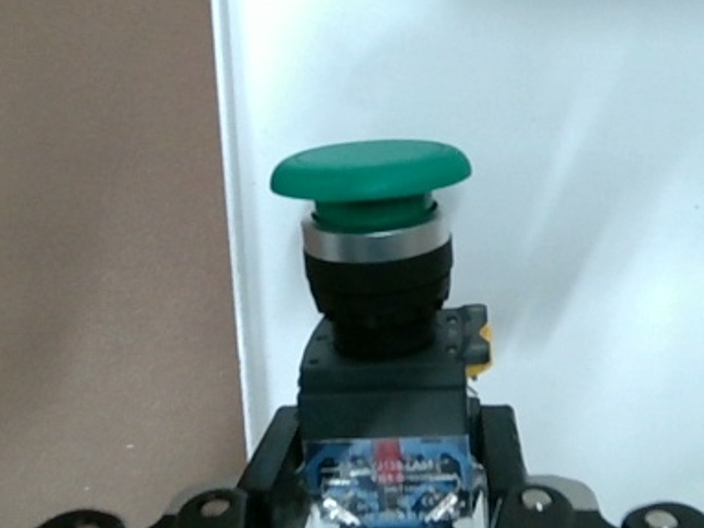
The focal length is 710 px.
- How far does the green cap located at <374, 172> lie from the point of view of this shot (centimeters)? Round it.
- 13 centimeters
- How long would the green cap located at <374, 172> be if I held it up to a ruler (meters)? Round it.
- 0.03 meters
